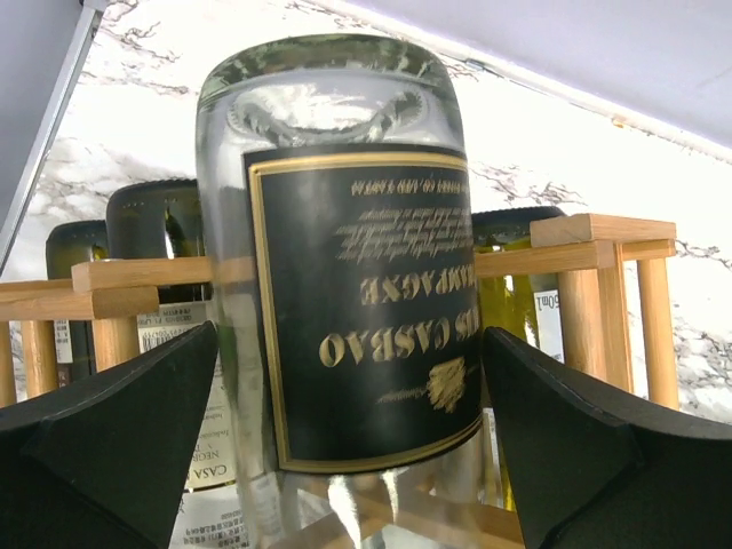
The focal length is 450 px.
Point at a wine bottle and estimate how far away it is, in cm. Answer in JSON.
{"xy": [332, 165], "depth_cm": 10.4}
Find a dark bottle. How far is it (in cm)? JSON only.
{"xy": [153, 216], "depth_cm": 19.1}
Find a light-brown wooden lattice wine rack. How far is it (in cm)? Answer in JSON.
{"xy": [588, 246], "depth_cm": 14.0}
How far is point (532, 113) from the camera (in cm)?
38.1
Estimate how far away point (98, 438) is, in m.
0.08
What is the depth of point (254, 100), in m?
0.11
